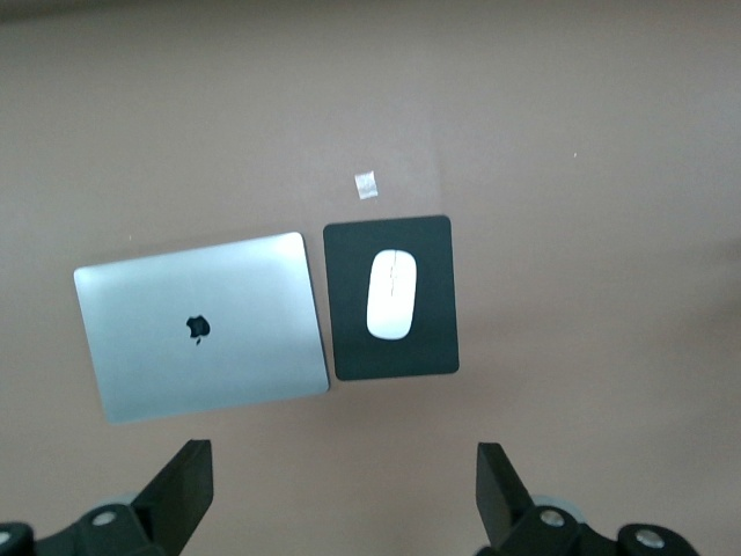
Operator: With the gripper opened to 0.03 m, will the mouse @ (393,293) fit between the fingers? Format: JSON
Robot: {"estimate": false}
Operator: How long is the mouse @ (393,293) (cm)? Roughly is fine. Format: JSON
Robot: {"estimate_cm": 12}
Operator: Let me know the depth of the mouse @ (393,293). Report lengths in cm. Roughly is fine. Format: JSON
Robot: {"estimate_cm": 58}
